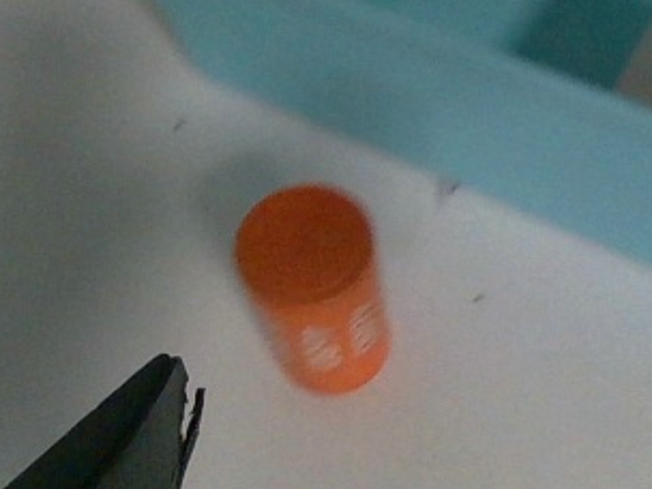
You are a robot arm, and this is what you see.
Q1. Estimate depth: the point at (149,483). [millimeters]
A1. ~93 millimeters

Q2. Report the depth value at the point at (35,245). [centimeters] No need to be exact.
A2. ~41 centimeters

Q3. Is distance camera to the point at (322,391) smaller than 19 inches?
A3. yes

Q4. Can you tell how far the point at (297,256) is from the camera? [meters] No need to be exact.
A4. ~0.28 meters

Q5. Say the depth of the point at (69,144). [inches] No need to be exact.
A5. ~17 inches

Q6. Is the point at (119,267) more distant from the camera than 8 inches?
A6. yes

